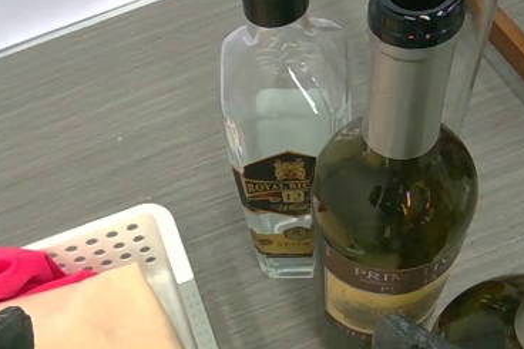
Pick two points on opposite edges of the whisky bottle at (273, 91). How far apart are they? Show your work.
Physical size ≈ 6.5 cm
Opposite edges: (219, 91), (350, 91)
Size in the image = 350 - 219 = 131 px
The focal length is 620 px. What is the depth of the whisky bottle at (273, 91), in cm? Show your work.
Distance from the camera = focal length × physical size / size in the image = 620 × 6.5 / 131 = 30.8 cm
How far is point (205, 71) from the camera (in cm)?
57.2
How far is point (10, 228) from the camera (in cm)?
53.0
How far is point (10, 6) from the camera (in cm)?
61.3
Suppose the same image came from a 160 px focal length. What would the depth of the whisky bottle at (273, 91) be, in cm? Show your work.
Distance from the camera = focal length × physical size / size in the image = 160 × 6.5 / 131 = 7.9 cm
